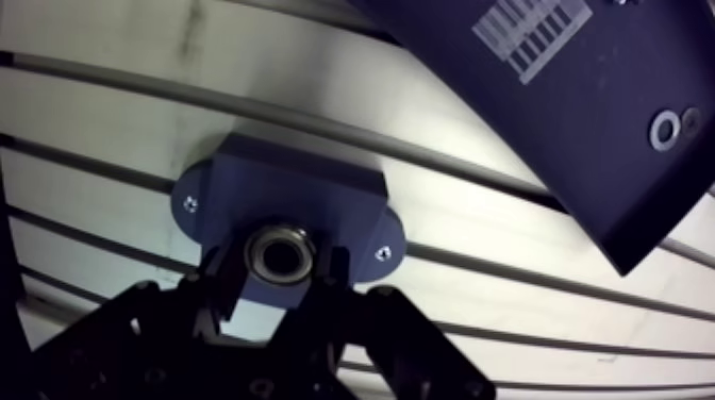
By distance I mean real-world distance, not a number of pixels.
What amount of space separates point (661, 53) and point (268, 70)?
19.5 centimetres

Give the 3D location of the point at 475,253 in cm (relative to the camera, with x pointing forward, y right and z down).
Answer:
(21.5, 6.6, 2.3)

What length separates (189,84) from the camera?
167mm

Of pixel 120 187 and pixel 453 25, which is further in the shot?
pixel 120 187

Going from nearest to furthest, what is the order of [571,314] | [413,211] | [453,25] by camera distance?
[453,25] < [413,211] < [571,314]

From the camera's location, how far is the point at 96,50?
0.15 m

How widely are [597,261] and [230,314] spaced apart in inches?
8.38

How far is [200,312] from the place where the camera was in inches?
4.48

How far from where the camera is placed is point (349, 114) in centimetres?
17.6

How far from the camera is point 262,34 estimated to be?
15.8 cm

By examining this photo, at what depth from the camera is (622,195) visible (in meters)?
0.19

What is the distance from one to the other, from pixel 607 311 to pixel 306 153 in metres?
0.23

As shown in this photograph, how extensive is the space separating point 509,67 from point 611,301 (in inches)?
7.41

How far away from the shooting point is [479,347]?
0.832 feet

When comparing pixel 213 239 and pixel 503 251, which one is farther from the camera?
pixel 503 251

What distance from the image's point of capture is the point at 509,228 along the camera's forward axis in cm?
20.7

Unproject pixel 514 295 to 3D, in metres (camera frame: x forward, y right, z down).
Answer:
(0.231, 0.098, 0.051)

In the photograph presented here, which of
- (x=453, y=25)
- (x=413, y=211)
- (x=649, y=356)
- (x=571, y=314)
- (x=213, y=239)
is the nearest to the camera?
(x=453, y=25)

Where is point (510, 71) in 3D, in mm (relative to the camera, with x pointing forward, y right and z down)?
(160, 68, -60)

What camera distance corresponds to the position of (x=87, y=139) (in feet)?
0.58

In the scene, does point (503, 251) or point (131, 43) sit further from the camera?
point (503, 251)

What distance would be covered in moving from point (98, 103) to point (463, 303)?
229mm

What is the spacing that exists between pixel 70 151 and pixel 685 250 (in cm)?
41.3
